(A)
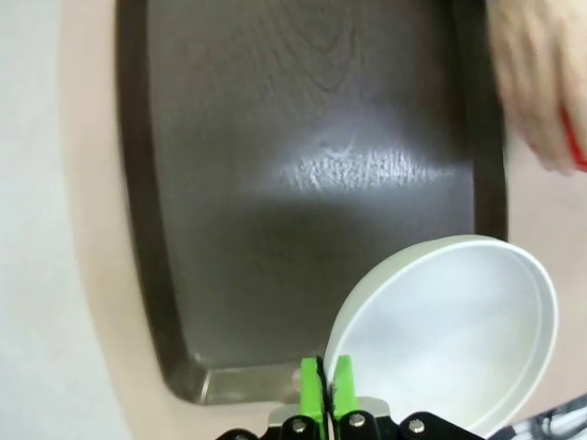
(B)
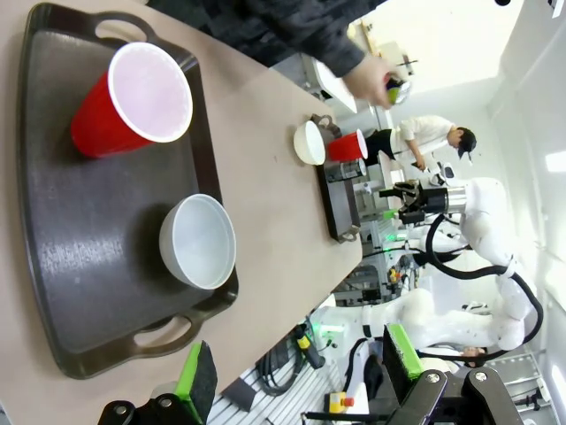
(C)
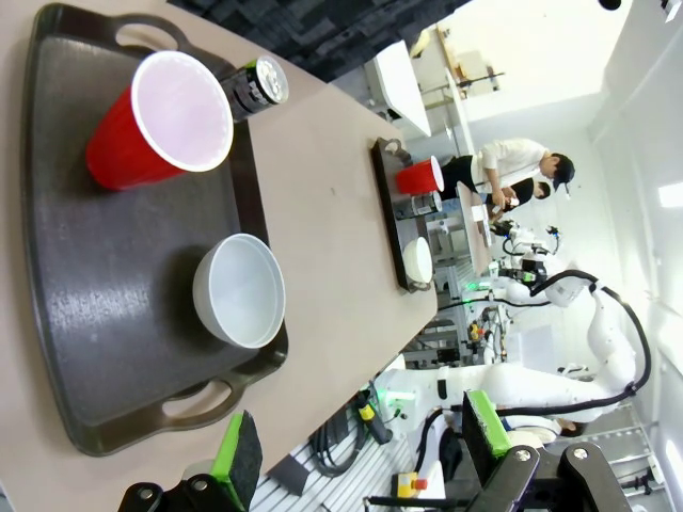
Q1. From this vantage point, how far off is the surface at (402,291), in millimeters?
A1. 994 millimeters

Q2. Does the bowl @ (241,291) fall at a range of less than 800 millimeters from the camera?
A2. Yep

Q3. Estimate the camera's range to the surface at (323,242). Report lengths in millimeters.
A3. 663 millimeters

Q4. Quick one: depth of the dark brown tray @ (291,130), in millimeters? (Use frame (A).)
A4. 277 millimeters

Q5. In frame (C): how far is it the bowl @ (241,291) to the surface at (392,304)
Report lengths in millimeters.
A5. 551 millimeters

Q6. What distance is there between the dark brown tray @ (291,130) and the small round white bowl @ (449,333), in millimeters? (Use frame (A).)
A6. 181 millimeters

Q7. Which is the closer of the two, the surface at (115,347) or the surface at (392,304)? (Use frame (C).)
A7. The surface at (115,347)

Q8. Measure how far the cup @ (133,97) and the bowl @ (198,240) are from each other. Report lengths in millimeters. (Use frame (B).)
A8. 205 millimeters

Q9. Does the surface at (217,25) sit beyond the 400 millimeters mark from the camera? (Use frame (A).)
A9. Nope

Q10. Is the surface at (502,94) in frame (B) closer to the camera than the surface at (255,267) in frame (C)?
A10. Nope

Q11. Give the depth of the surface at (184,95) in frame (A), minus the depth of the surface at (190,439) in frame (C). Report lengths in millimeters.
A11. -111 millimeters

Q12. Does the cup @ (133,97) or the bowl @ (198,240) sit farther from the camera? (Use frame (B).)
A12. The bowl

